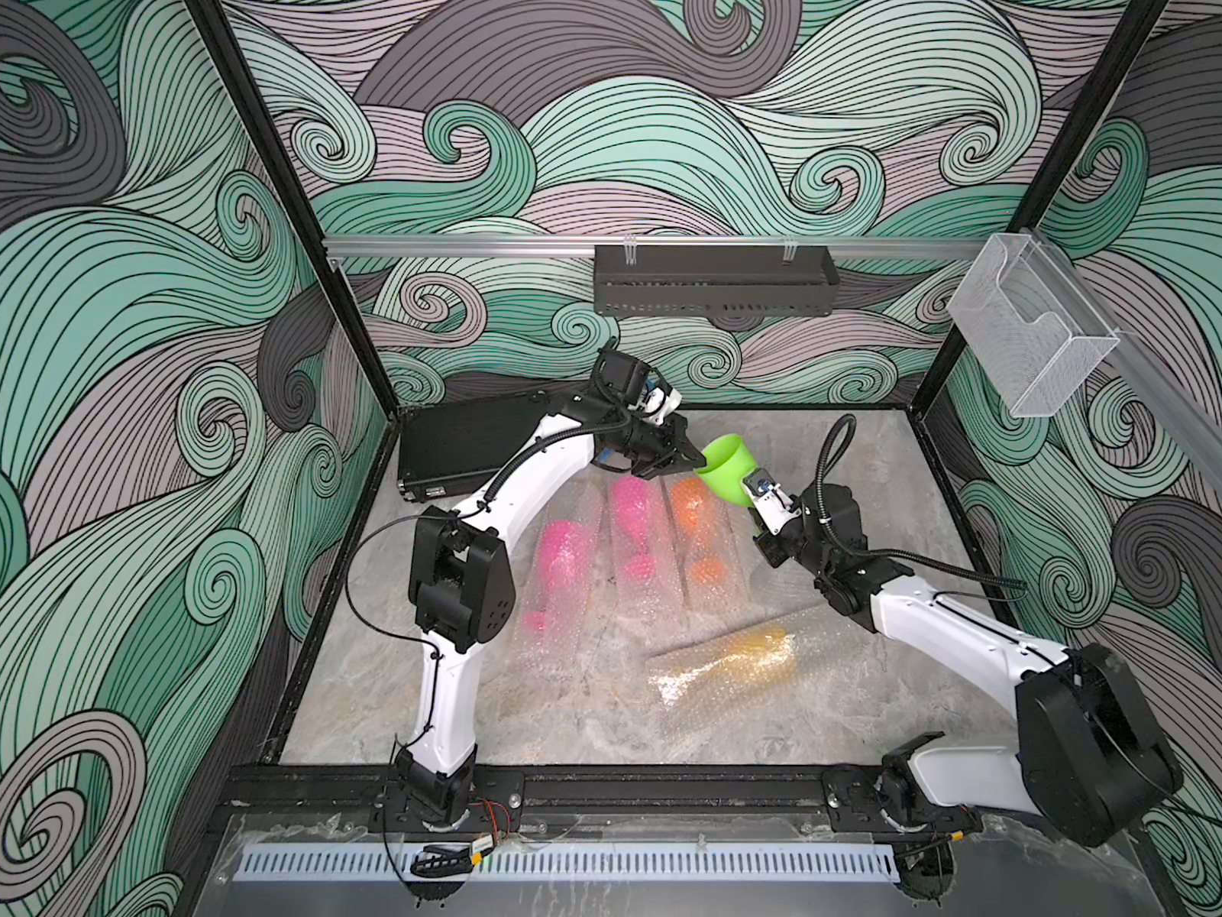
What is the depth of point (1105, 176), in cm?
79.7
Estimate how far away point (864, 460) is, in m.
1.143
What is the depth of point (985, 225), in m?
0.964
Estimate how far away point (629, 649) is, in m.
0.889
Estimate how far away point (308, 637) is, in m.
0.950
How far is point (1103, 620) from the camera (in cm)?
80.4
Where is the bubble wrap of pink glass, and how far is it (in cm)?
(557, 622), 84.5 cm
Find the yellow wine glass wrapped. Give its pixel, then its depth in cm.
(768, 654), 79.4 cm
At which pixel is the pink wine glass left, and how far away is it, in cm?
(565, 545), 91.5 cm
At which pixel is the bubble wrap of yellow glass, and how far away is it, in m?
(812, 665), 0.803 m
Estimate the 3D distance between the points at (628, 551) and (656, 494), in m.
0.130
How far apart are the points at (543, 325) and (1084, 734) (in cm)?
99.5
